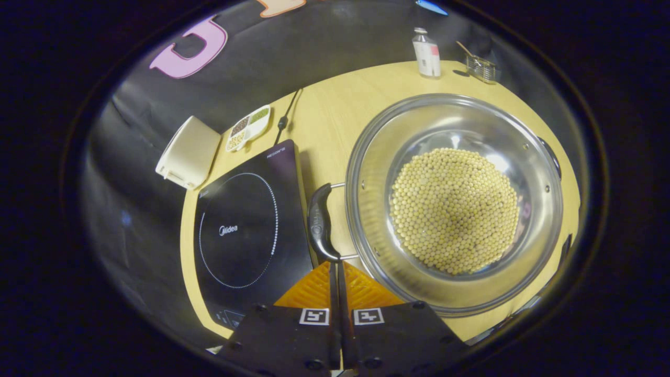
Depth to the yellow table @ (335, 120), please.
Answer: 30.2 cm
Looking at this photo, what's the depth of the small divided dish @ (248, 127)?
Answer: 38.3 cm
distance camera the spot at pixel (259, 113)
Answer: 39.9 cm
